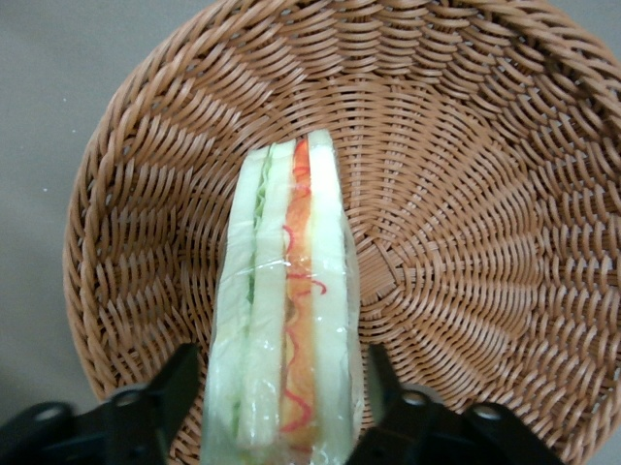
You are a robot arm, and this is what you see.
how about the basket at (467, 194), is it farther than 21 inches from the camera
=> nope
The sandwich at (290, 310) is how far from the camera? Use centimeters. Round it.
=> 13 centimeters
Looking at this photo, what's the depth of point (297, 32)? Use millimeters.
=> 173 millimeters
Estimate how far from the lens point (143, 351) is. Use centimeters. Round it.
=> 20 centimeters
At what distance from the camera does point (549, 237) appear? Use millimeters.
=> 217 millimeters
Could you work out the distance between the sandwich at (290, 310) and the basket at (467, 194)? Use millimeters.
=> 131 millimeters
